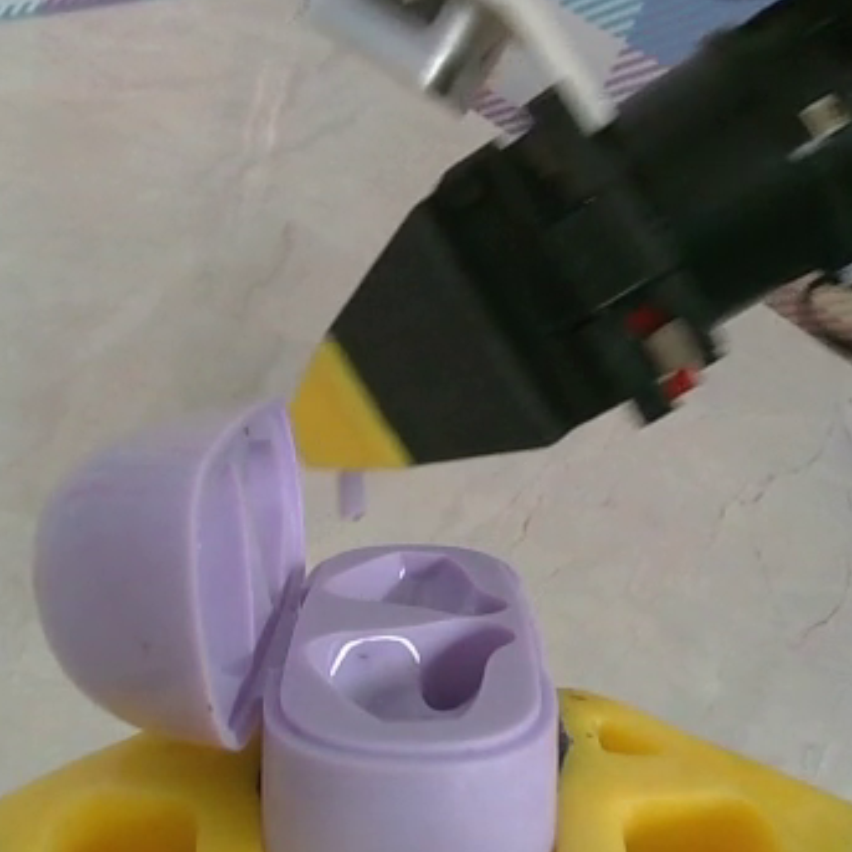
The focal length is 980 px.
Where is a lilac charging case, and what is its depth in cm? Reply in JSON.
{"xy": [388, 679], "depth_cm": 7.1}
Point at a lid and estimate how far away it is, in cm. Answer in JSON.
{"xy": [167, 550], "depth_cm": 6.2}
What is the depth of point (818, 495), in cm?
52.0
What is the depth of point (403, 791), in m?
0.057
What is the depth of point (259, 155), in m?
0.592
